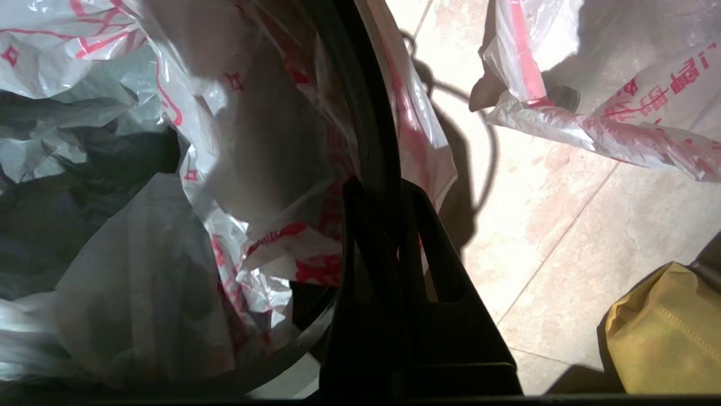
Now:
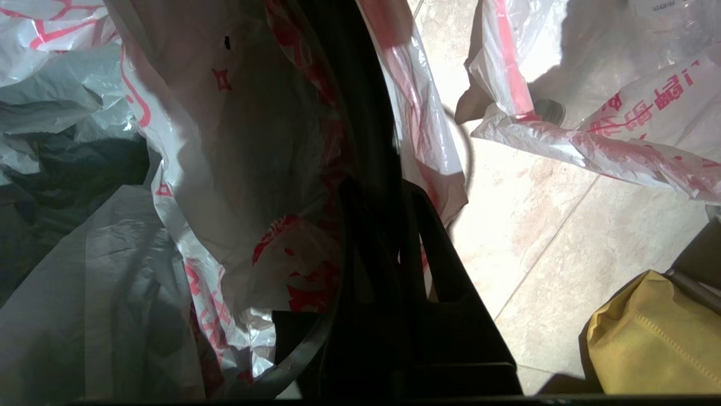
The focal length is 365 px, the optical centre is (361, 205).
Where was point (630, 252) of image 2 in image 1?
[651, 242]
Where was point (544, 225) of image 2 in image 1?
[560, 213]
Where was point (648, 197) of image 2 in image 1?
[671, 187]
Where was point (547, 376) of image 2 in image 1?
[564, 367]
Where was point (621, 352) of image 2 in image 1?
[640, 343]
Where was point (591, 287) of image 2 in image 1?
[609, 277]
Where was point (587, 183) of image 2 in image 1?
[605, 171]
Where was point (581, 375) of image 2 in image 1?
[599, 367]
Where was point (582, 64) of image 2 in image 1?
[599, 50]
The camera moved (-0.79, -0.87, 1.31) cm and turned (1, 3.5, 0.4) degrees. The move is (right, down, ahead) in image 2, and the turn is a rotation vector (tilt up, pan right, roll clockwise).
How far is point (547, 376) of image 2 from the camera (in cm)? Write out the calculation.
In image 1: (564, 367)
Lens distortion: small
Corrected for the turn = (564, 367) rotated by (-1, -3.5, -0.4) degrees = (538, 368)
Disparity in x = 538 - 547 = -9 px, too small to triangulate
Depth ≈ 61.0 cm
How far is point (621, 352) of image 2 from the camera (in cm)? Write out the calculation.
In image 1: (640, 343)
Lens distortion: small
Corrected for the turn = (640, 343) rotated by (-1, -3.5, -0.4) degrees = (609, 342)
Disparity in x = 609 - 621 = -12 px
Pixels from centre = 609 - 361 = 248 px
Depth = (focal length * move right - pixels from centre * move ahead) / disparity = (365 * (-0.79) - 248 * 1.31) / (-12) = (-288.35 - 324.88) / (-12) = -613.23 / (-12) = 51.1 cm
